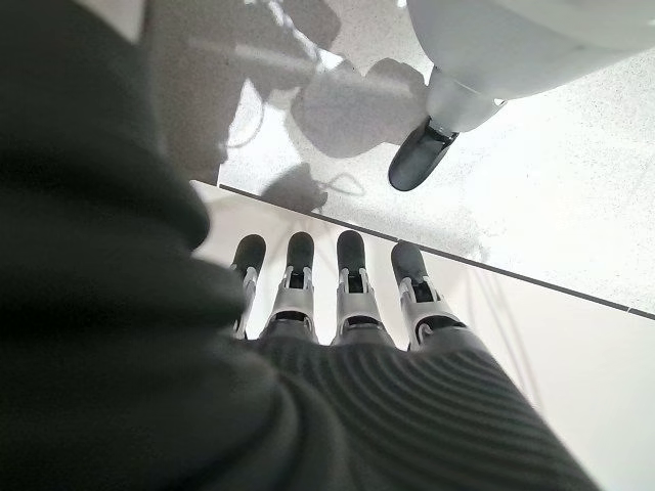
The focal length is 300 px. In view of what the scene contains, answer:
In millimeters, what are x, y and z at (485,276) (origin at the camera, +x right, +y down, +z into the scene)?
(282, 44, 464)

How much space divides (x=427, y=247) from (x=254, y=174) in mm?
344

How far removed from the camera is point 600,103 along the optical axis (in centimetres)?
42.5

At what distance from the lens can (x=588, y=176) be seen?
17.69 inches

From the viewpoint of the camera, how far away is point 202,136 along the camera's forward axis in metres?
0.590

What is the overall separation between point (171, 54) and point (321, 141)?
322 mm

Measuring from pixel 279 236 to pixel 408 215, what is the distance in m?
0.248

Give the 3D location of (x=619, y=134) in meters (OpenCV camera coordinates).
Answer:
(0.460, -0.163, 0.427)

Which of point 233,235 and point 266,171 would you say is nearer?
point 233,235

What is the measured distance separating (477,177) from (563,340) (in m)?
0.263

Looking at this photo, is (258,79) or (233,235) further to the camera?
(258,79)

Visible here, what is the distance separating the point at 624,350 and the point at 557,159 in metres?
0.276

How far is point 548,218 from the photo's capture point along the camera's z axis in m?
0.475

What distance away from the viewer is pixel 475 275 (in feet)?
1.500

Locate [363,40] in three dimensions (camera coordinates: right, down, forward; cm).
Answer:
(9.8, -32.0, 47.0)

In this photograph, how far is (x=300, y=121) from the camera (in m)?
0.533

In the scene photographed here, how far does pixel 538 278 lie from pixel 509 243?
80 millimetres

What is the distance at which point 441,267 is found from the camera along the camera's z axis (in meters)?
0.451

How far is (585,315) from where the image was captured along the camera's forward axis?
0.421m

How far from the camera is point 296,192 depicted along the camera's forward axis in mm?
571
